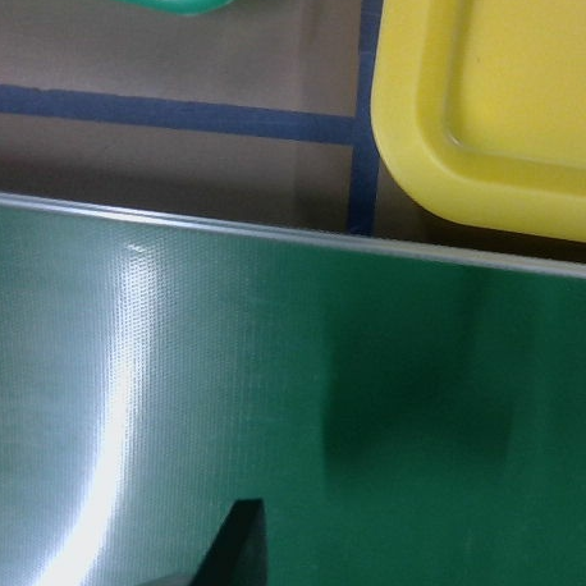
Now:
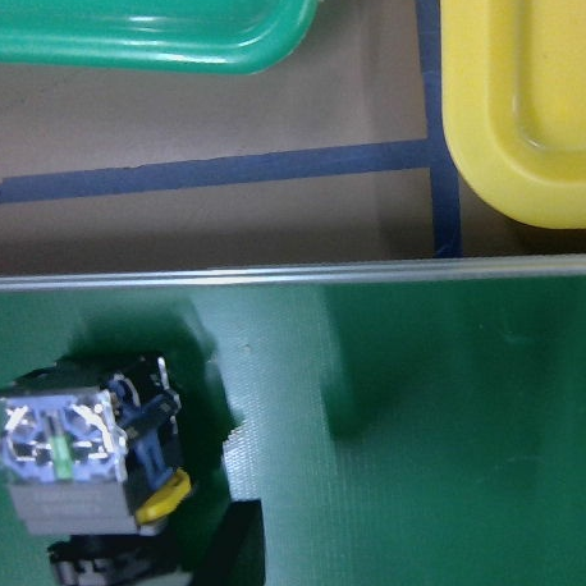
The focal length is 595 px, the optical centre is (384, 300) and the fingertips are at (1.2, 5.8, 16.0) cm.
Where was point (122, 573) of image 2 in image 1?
out of view
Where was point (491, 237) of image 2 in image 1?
[401, 223]
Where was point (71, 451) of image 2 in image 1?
out of view
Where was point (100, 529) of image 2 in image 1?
out of view
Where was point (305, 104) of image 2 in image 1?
[237, 59]
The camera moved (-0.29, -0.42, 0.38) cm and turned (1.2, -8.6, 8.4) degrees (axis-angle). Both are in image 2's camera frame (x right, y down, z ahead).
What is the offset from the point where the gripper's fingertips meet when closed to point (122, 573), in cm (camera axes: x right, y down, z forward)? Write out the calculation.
Match in image 1: out of view, so can't triangulate
Estimated depth: about 15.9 cm
Right of the camera = (x - centre x) * depth / focal length = (122 - 384) * 15.9 / 595 = -7.0 cm
Down from the camera = (y - centre y) * depth / focal length = (573 - 300) * 15.9 / 595 = 7.3 cm
Offset = (right, down, depth) - fingertips = (-7.0, 7.3, 15.9) - (1.2, 5.8, 16.0) = (-8.2, 1.5, -0.1) cm
Would closing now pinch that exact spot? no
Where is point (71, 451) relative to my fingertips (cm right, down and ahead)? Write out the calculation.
Match in image 1: out of view, so can't triangulate
Estimated depth: about 15.0 cm
Right of the camera = (x - centre x) * depth / focal length = (71 - 384) * 15.0 / 595 = -7.9 cm
Down from the camera = (y - centre y) * depth / focal length = (451 - 300) * 15.0 / 595 = 3.8 cm
Offset = (right, down, depth) - fingertips = (-7.9, 3.8, 15.0) - (1.2, 5.8, 16.0) = (-9.1, -2.0, -1.0) cm
Would closing now pinch that exact spot? no
